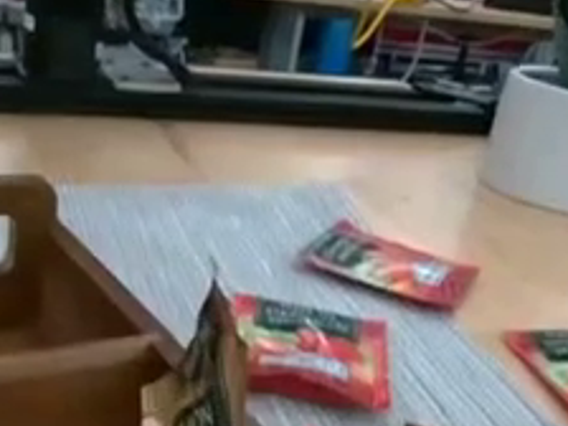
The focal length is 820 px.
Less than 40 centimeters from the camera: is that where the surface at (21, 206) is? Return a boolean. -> True
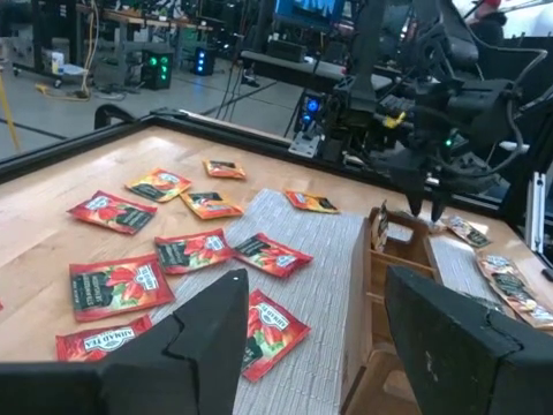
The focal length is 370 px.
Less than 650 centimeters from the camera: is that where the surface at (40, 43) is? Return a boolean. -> True
